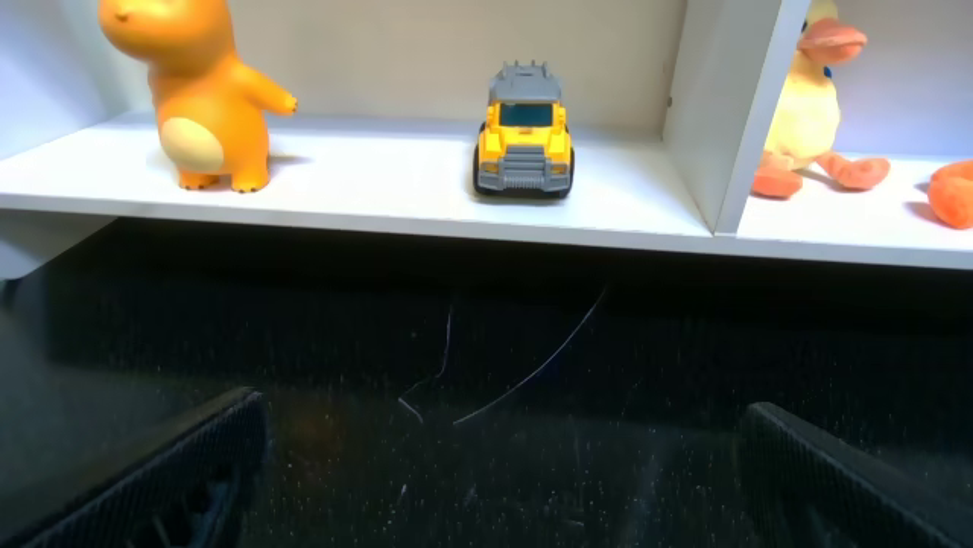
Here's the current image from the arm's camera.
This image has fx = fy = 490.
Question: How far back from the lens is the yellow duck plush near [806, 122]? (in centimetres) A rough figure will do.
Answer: About 32 cm

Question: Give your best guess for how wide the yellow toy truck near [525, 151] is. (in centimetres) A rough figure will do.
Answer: About 5 cm

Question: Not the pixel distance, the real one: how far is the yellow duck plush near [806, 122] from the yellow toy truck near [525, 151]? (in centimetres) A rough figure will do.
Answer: About 19 cm

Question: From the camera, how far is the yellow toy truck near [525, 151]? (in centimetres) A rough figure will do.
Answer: About 29 cm

